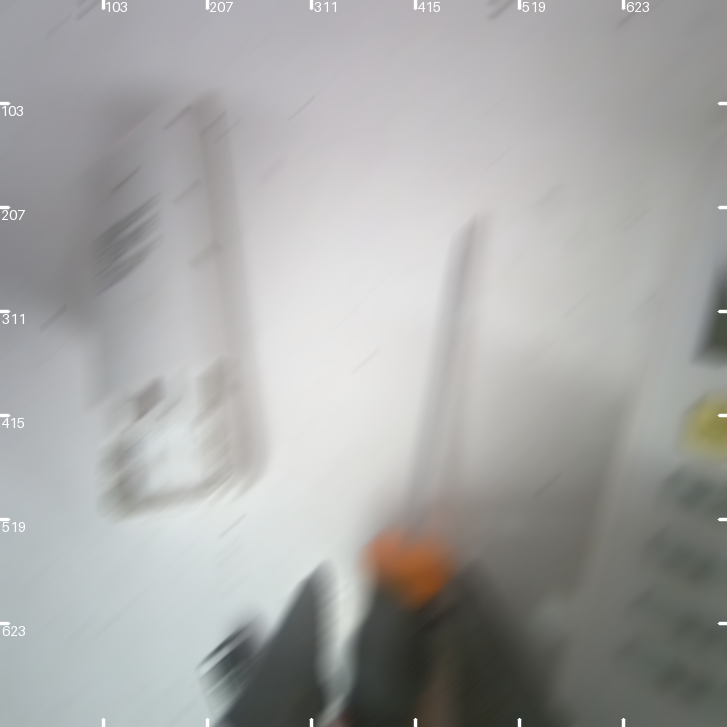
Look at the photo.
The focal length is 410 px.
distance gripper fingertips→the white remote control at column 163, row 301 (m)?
Around 0.098 metres, I'd say.
